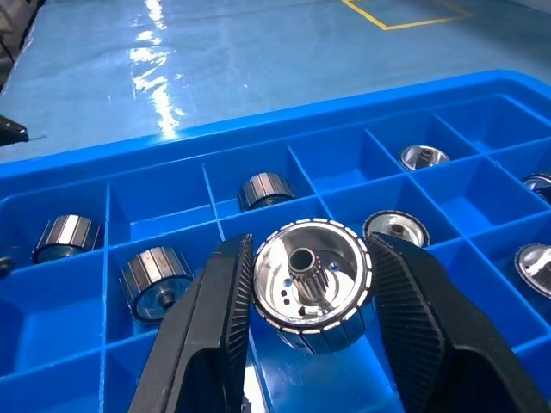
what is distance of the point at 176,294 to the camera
15.8 cm
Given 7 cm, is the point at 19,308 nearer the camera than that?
no
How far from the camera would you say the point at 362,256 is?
9.1 cm
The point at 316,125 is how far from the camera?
19.9 cm
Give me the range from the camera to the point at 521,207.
17.9 cm
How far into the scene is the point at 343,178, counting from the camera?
22.2 cm
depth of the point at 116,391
12.2 cm
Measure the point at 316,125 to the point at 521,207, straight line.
11.9 cm
